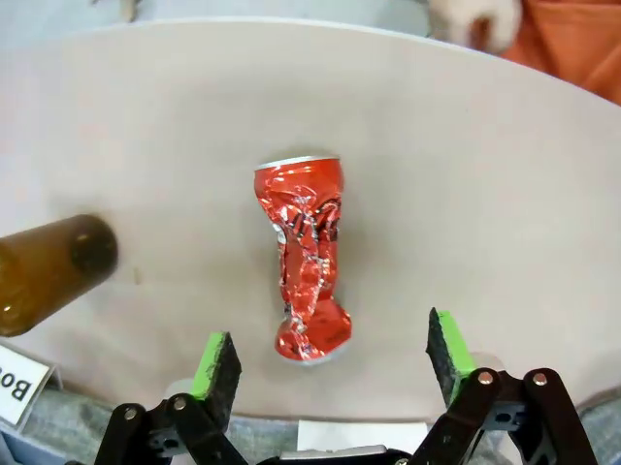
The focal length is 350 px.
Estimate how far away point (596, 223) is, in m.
0.234
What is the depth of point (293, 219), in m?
0.186
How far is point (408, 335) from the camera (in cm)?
24.9
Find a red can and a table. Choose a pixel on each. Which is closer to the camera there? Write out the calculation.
Red can: at (306, 256), depth ≈ 19.0 cm
Table: at (484, 194), depth ≈ 22.9 cm
Depths: 19.0 < 22.9
Answer: red can
